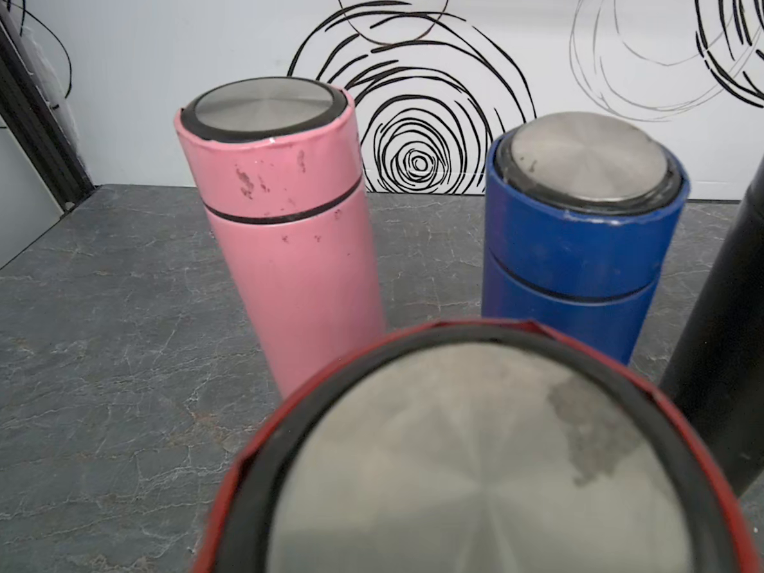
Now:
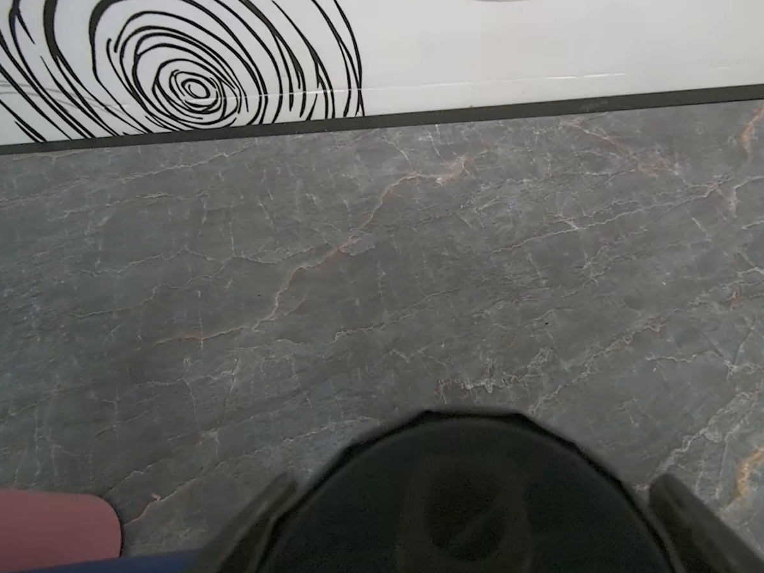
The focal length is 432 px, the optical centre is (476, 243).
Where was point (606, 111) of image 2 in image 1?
[720, 204]
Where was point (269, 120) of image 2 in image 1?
[460, 191]
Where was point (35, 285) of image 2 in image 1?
hidden
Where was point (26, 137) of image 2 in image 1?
hidden
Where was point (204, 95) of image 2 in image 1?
[423, 168]
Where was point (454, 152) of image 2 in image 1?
hidden
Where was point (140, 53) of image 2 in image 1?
[395, 135]
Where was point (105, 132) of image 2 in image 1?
hidden
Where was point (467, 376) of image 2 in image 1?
[650, 352]
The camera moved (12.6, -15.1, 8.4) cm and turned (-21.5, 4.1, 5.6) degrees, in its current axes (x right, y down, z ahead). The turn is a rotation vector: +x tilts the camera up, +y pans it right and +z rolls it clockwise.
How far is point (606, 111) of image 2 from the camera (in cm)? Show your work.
Match in image 1: (720, 204)
Lens distortion: small, but non-square pixels can throw off triangulation
Estimated depth ~ 40.9 cm
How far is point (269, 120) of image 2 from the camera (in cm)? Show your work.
Match in image 1: (460, 191)
Lens distortion: small
Without the rotation = (460, 191) rotated by (21.5, -4.1, -5.6) degrees = (410, 13)
Parallax in x = 410 - 269 = 141 px
Pixels from centre = 410 - 476 = -66 px
Depth = (focal length * move right - pixels from centre * move ahead) / parallax = (432 * 12.6 - (-66) * 8.4) / 141 = (5443.2 - (-554.4)) / 141 = 5997.6 / 141 = 42.5 cm
